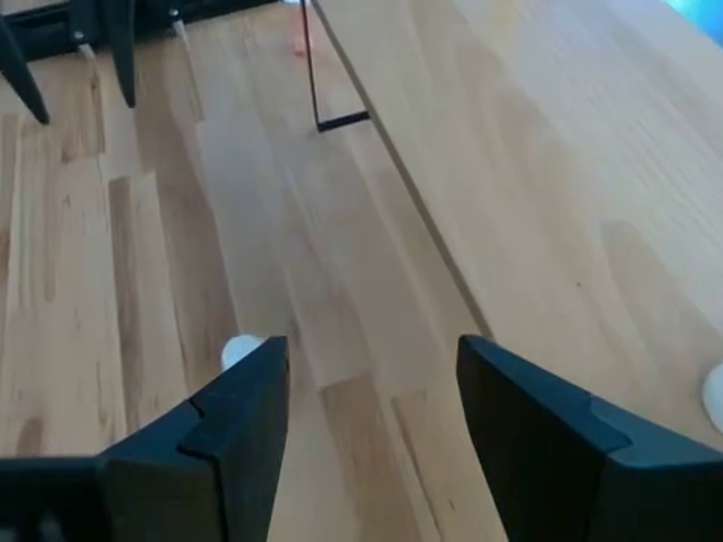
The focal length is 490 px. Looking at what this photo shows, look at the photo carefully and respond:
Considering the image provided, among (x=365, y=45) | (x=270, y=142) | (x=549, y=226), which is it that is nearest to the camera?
(x=549, y=226)

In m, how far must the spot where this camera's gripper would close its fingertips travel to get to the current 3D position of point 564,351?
0.109

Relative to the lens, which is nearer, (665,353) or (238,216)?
(665,353)

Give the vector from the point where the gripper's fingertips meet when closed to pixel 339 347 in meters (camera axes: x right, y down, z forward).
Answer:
(-0.021, 0.036, 0.238)

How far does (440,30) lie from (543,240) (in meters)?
0.155

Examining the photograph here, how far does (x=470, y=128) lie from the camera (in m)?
0.251

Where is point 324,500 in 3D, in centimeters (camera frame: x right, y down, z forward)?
(-2.3, 14.1, 29.7)

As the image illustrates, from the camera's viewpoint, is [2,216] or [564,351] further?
[2,216]

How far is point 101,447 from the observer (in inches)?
12.30

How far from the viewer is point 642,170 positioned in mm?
234

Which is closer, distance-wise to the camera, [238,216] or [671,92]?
[671,92]

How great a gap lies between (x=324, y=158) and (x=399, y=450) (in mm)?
258

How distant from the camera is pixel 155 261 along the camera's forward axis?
387mm

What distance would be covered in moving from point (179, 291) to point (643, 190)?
31.1cm

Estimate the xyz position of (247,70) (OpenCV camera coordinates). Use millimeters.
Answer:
(-121, -213, 508)

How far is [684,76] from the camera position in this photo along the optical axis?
26.6 centimetres

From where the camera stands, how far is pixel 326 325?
14.02 inches

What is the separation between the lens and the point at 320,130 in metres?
0.457

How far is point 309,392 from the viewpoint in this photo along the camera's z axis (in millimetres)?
331

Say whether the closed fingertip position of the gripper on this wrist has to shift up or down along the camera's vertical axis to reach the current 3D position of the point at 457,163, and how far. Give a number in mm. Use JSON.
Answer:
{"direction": "up", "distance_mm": 71}

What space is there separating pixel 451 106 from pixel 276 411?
0.706ft

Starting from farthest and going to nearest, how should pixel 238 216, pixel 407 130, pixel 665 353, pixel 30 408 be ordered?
1. pixel 238 216
2. pixel 30 408
3. pixel 407 130
4. pixel 665 353

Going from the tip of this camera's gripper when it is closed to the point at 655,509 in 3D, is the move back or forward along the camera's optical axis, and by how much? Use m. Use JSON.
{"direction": "back", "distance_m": 0.058}

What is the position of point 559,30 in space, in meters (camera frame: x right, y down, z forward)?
(0.115, -0.141, 0.289)

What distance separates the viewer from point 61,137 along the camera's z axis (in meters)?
0.463

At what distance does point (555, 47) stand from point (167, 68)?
1.327 feet

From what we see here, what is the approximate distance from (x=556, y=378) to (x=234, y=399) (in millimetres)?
53
